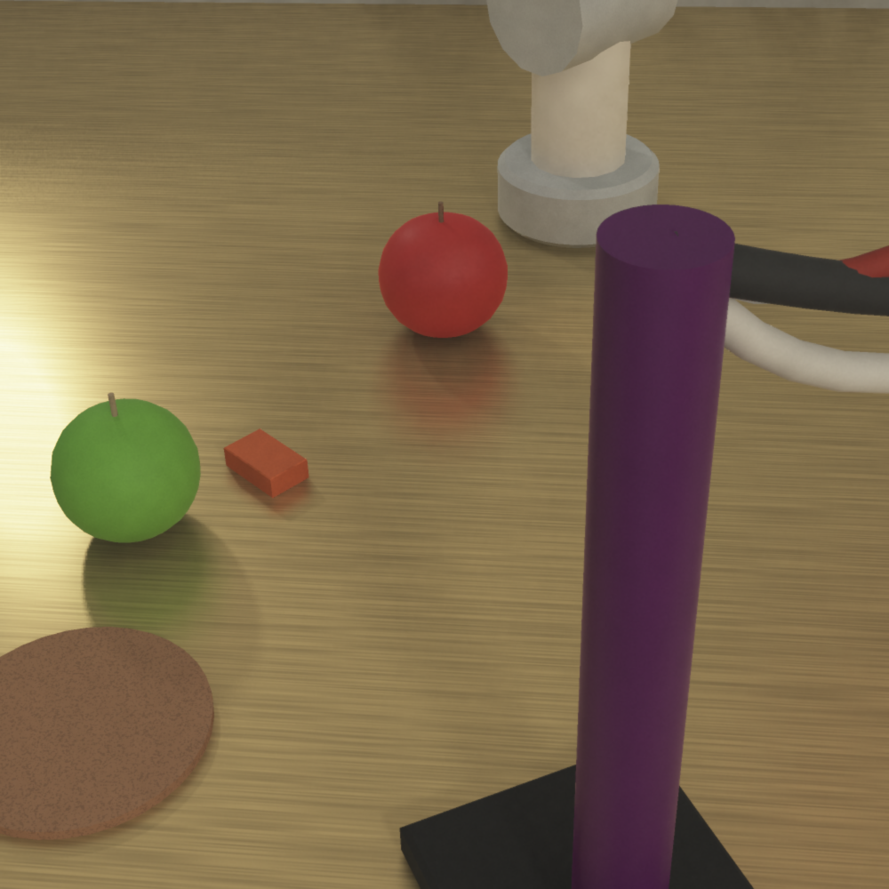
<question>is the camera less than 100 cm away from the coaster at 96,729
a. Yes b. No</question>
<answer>a.</answer>
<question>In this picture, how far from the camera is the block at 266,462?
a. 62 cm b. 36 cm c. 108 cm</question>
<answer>a.</answer>
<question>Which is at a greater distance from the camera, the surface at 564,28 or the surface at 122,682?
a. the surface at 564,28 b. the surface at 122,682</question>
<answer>a.</answer>
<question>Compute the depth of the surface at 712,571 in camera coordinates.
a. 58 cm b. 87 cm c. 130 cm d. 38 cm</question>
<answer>a.</answer>
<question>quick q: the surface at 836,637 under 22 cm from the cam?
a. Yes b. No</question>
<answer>b.</answer>
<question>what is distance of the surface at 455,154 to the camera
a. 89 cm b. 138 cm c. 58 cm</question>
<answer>a.</answer>
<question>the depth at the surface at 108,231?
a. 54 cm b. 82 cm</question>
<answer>b.</answer>
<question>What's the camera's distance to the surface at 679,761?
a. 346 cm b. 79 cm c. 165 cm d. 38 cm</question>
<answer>d.</answer>
